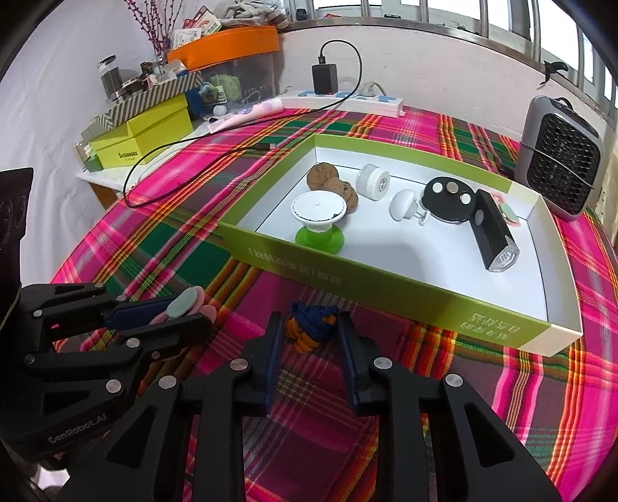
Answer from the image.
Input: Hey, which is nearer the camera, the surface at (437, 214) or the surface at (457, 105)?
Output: surface at (437, 214)
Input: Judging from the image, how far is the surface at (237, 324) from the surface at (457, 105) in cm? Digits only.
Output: 59.7
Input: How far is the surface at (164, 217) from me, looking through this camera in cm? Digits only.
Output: 21.5
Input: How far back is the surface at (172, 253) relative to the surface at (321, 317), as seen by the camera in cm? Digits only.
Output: 6.5
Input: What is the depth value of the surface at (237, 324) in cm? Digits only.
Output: 13.4
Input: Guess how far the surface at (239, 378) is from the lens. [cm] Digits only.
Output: 7.1
